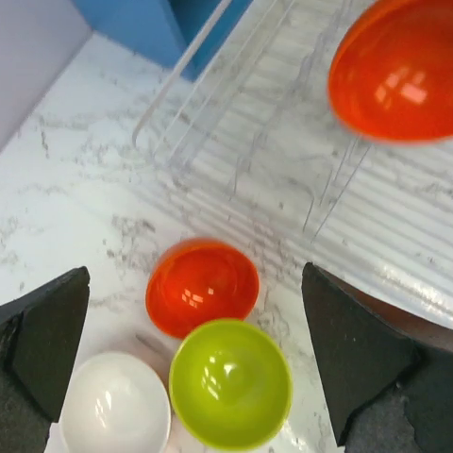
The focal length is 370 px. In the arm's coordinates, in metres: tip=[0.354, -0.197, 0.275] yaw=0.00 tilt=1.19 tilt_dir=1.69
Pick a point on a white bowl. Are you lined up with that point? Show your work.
White bowl: at (116, 407)
Going straight down, the gripper lands at: (266, 314)
Offset right in the image ≈ -0.164 m
Offset up in the image ≈ -0.095 m
Image right, in the arm's axes = (cos(yaw), sin(yaw)) = (cos(0.00), sin(0.00)) = (1.000, 0.000)
Image up, in the arm's axes = (-sin(yaw), cos(yaw)) = (0.000, 1.000)
Move = offset right × image right + offset up × image up = -0.164 × (1.000, 0.000) + (-0.095) × (0.000, 1.000) = (-0.164, -0.095) m
New position = tip + move = (0.354, -0.197) + (-0.164, -0.095) = (0.190, -0.292) m
Distance to move = √((-0.164)² + (-0.095)²) = 0.190 m
Lined up (within 0.02 m)? 0.190 ≥ 0.02, so no
